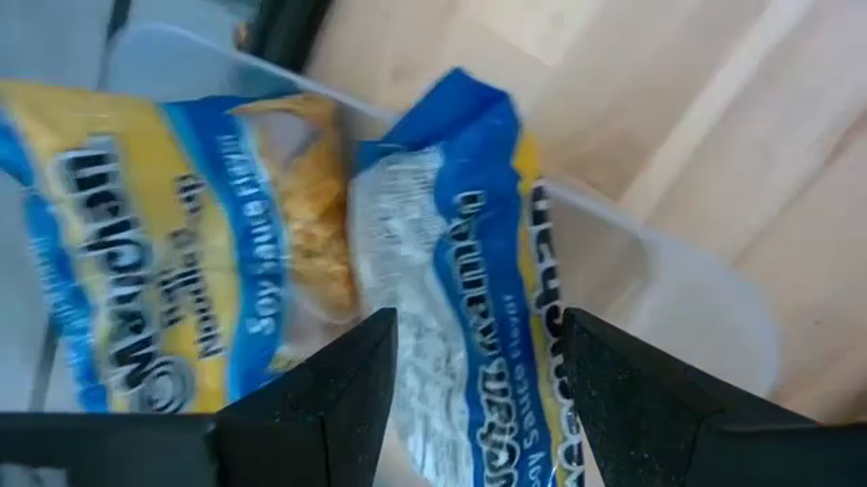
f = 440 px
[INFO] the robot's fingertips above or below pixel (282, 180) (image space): Below
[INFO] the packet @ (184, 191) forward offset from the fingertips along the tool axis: 3.0 centimeters
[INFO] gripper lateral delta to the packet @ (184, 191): Left 8.5 centimeters
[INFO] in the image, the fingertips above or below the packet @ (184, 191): Below
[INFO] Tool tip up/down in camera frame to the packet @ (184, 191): Up
